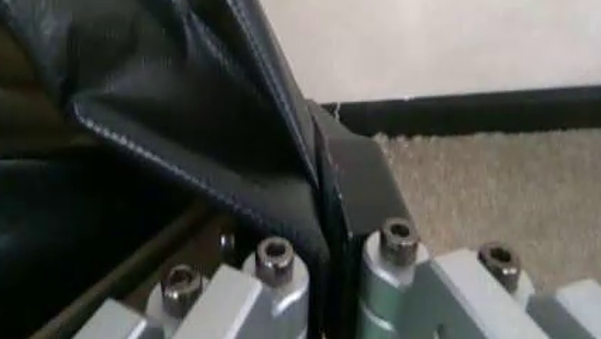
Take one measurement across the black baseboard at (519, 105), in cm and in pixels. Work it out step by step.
True size ≈ 4.2 cm
Edge pixels: (519, 90), (521, 131)
Size in the image = sqrt((521 - 519)^2 + (131 - 90)^2) = 41 px
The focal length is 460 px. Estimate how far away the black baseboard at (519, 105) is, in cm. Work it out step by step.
Distance = focal length * true size / size in the image = 460 * 4.2 / 41 = 47.1 cm
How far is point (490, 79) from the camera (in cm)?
48.0
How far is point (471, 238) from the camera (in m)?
0.48
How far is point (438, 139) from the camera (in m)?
0.54
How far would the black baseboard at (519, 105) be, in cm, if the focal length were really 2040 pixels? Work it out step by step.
Distance = focal length * true size / size in the image = 2040 * 4.2 / 41 = 209.0 cm
